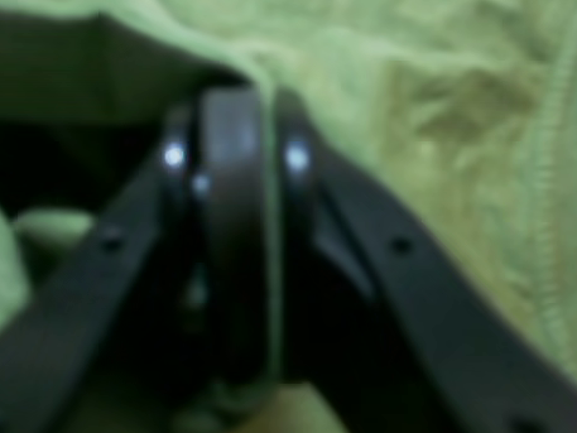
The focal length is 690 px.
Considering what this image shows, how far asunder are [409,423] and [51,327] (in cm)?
3.8

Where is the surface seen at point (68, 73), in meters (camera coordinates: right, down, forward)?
(-0.039, -0.026, 0.122)

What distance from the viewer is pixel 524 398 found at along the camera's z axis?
63 mm

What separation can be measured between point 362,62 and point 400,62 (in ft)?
0.038

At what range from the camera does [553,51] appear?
0.743ft

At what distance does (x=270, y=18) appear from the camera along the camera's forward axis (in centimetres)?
19.6

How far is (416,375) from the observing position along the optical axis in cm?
6.9

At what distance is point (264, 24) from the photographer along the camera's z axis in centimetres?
19.5

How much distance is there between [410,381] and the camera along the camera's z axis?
70 mm

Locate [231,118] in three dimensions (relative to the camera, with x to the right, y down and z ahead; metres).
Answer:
(-0.008, -0.014, 0.095)

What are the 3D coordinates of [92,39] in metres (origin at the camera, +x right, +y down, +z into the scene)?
(-0.033, -0.030, 0.115)

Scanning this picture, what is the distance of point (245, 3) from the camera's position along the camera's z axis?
0.195m

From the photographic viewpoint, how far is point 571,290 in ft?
0.684

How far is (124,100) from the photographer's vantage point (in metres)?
0.124
